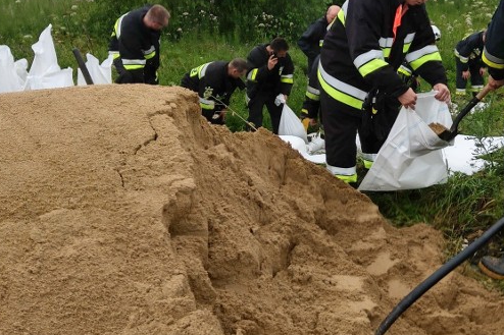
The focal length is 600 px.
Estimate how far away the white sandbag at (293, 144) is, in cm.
589.8
